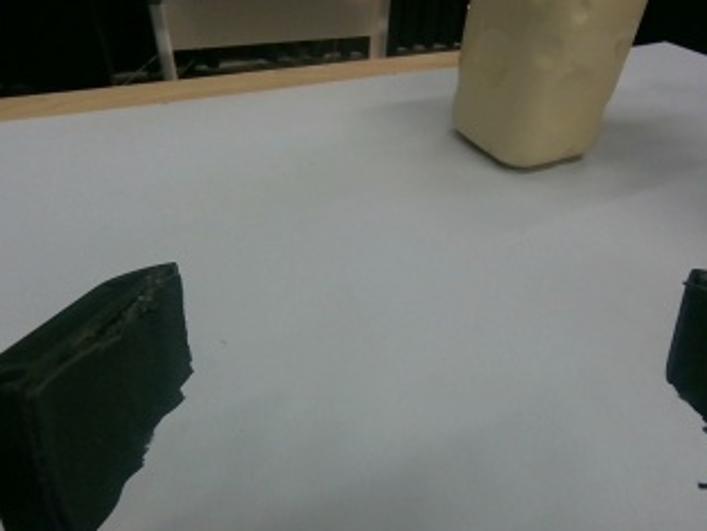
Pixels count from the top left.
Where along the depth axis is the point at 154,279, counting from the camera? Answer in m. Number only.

0.082

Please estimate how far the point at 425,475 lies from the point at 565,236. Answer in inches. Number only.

6.6

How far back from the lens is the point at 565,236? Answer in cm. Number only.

26.7

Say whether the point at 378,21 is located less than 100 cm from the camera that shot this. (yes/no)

No.

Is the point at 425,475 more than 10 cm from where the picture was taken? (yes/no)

Yes.

